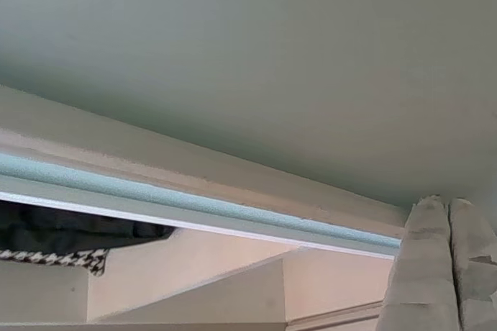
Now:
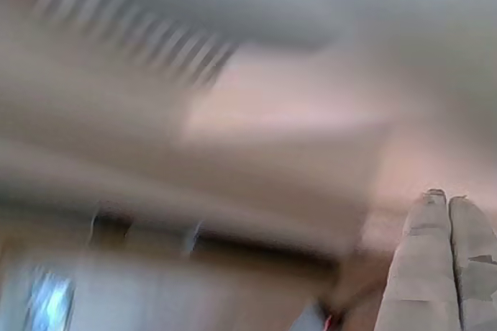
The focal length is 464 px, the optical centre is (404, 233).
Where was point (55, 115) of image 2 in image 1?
out of view
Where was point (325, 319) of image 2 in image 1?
out of view
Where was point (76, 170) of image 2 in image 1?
out of view
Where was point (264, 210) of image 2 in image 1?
out of view
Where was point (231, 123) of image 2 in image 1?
[126, 298]
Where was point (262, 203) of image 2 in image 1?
out of view
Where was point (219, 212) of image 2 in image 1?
out of view
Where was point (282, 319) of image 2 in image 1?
out of view
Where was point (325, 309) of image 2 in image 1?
out of view
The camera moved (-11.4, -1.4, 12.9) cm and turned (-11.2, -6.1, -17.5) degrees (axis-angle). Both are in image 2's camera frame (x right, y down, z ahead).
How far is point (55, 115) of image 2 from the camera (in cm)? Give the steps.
Match in image 1: out of view, so can't triangulate
Depth by eye ≈ 63.0 cm
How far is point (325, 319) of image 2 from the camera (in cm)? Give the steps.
Match in image 1: out of view, so can't triangulate
Depth by eye ≈ 118.6 cm
